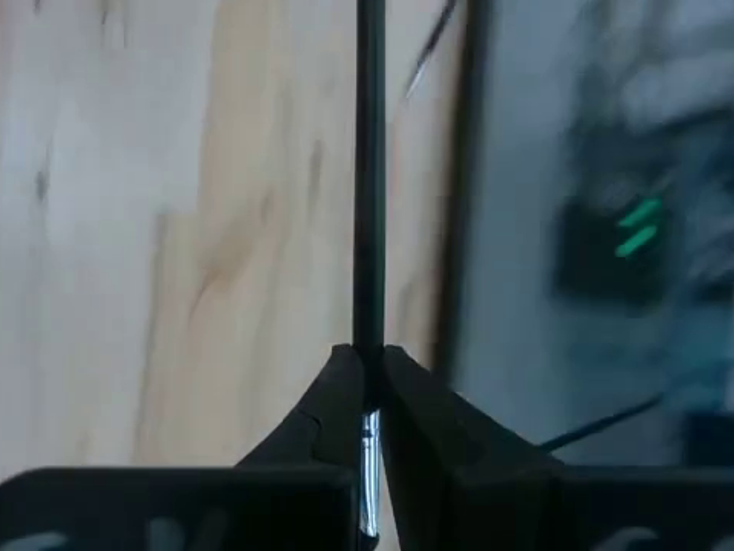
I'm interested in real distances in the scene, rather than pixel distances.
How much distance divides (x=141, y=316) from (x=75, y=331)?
0.100ft

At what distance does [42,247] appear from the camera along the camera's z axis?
0.20 meters

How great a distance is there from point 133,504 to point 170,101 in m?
0.24

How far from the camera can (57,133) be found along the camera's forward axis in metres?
0.20

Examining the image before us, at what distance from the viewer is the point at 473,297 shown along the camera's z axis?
40.8 centimetres

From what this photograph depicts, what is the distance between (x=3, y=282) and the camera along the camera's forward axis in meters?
0.19

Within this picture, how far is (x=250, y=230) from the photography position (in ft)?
0.90

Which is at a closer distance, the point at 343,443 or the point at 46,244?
the point at 343,443

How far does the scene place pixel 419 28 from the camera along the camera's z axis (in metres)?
0.37

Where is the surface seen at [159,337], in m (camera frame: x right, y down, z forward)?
(-0.104, 0.031, 0.240)

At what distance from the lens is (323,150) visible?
12.30 inches

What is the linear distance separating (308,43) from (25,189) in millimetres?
181

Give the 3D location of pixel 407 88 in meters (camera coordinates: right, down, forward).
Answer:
(0.029, -0.137, 0.368)

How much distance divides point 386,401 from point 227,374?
0.20 metres

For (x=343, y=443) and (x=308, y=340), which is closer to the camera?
(x=343, y=443)

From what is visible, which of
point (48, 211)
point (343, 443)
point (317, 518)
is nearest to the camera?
point (317, 518)

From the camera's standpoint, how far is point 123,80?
217 millimetres
